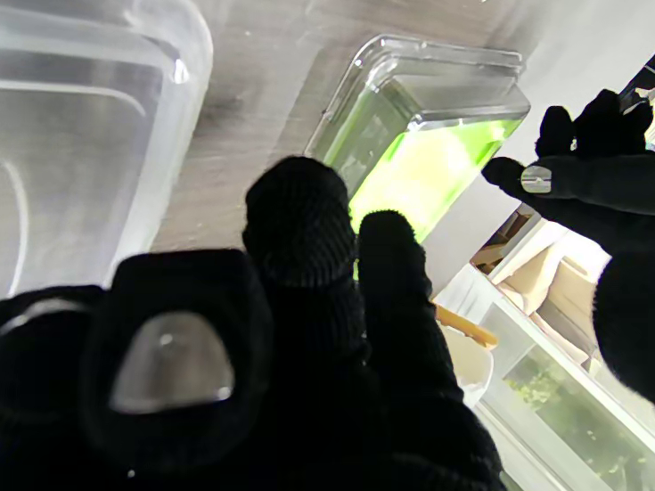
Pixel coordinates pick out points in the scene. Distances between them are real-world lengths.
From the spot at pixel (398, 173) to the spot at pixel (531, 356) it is 0.756m.
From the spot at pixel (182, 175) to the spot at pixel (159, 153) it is 0.028m.
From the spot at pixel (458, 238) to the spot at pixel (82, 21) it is 0.530m.
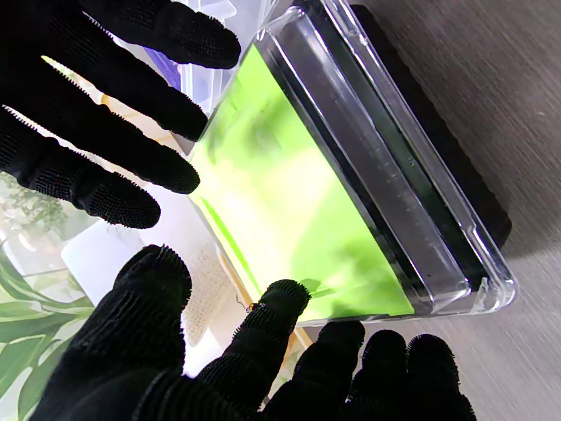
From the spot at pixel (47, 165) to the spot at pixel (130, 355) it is 0.103m.
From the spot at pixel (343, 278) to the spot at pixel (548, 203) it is 0.089m.
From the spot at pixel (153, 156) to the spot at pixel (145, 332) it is 0.108m.
